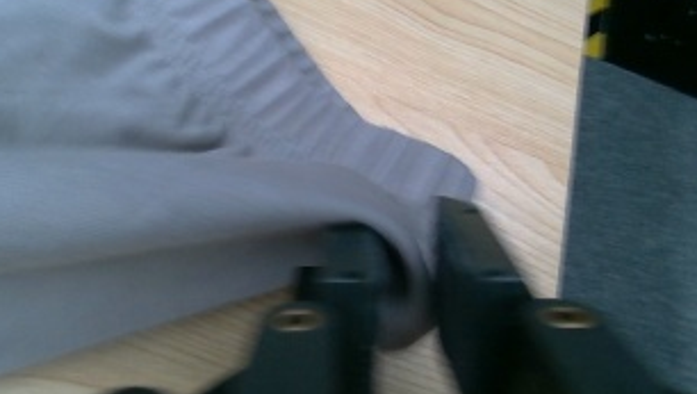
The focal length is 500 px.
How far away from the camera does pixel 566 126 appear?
7.15 inches

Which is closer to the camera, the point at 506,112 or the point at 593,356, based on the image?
the point at 593,356

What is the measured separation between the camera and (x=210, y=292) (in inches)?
4.82

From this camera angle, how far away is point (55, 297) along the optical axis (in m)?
0.108

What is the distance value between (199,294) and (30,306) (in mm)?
35

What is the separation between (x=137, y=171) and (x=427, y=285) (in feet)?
0.238

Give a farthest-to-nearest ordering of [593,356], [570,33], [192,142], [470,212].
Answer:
[570,33]
[192,142]
[470,212]
[593,356]

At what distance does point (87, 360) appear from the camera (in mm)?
111

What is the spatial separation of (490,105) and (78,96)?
0.429 feet

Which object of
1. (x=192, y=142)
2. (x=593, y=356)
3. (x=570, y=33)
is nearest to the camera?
(x=593, y=356)

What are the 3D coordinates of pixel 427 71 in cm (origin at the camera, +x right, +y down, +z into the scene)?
(2.8, -4.5, 17.7)

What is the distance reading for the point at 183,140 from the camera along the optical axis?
13.8 cm

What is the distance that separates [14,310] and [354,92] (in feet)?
0.369

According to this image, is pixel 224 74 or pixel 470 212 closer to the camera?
pixel 470 212

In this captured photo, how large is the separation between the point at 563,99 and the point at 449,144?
0.054m

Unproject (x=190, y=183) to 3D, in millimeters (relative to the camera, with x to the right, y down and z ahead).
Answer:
(-37, -3, 117)

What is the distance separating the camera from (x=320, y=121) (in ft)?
0.494

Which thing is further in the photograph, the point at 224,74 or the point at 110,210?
the point at 224,74

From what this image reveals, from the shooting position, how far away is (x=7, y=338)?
102 mm

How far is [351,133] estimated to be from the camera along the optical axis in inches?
5.84

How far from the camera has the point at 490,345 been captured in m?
0.074

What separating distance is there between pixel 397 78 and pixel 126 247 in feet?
0.346

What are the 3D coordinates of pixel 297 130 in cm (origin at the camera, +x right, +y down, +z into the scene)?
(-1.5, -2.0, 14.8)
